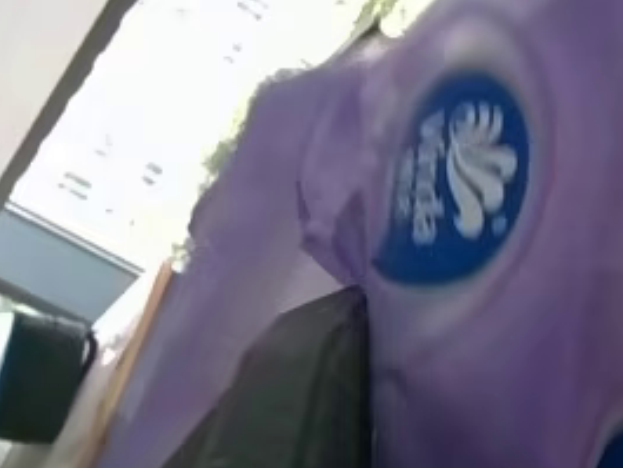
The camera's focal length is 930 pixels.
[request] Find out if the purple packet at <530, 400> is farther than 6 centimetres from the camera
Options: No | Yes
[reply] Yes
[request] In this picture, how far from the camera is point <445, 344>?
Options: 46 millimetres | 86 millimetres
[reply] 86 millimetres
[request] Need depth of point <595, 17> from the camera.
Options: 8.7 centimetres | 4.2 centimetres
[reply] 8.7 centimetres
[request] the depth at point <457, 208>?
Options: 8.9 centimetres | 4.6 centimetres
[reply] 8.9 centimetres
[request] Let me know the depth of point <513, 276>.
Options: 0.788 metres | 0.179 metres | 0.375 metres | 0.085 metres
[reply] 0.085 metres
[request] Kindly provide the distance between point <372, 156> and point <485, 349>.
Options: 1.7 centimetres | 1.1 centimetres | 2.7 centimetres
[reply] 2.7 centimetres
